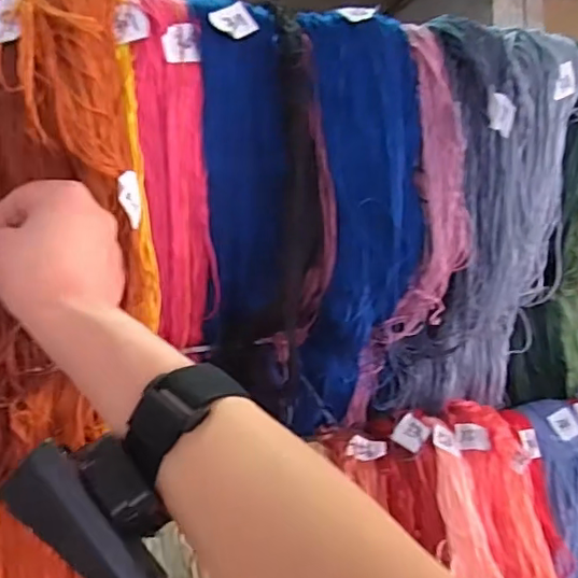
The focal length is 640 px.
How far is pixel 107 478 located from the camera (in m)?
0.236

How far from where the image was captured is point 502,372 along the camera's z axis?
0.520 m

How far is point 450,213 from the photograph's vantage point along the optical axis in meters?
0.450

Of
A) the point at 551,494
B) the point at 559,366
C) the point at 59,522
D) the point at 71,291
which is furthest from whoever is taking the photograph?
the point at 559,366

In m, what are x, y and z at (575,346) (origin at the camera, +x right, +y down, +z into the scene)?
(0.254, 0.051, 0.563)

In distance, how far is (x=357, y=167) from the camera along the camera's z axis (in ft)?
1.418

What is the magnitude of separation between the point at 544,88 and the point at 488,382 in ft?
0.745

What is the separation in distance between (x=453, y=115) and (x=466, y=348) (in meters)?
0.183

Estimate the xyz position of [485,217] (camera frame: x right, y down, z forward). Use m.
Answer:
(0.144, -0.052, 0.472)

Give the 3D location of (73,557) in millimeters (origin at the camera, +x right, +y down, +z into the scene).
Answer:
(-80, 100, 232)

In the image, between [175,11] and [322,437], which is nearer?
[175,11]

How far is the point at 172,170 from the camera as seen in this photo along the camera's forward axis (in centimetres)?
39.6

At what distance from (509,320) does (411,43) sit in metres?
0.226

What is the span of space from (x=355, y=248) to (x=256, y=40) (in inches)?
5.69

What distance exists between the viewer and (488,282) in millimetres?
476

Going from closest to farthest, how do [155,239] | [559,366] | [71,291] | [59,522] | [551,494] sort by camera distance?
[59,522] → [71,291] → [155,239] → [551,494] → [559,366]

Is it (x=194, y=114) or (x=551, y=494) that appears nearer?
(x=194, y=114)

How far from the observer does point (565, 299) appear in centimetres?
57.0

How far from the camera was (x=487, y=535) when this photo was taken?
0.460 meters

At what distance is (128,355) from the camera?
266mm

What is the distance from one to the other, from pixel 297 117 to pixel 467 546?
12.69 inches

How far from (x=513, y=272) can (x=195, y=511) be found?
1.094 feet

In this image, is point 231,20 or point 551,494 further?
point 551,494
